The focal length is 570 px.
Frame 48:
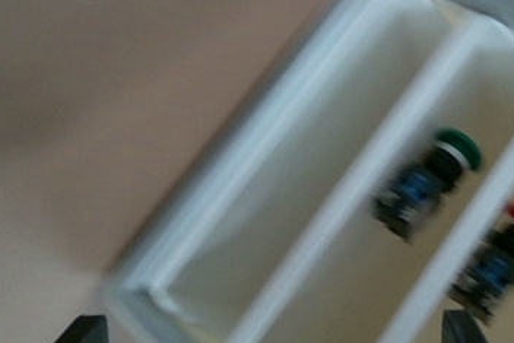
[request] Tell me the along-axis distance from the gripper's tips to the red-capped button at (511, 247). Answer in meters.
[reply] 0.196 m
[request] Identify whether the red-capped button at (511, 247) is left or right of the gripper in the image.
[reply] right
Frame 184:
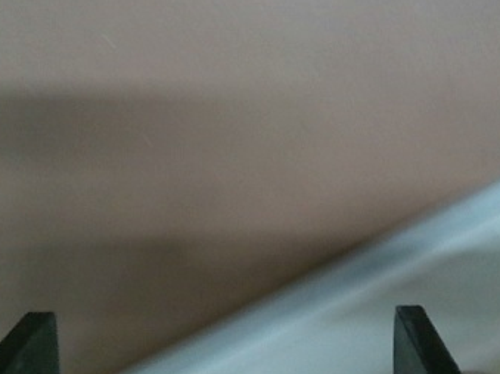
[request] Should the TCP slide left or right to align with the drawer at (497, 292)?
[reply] right
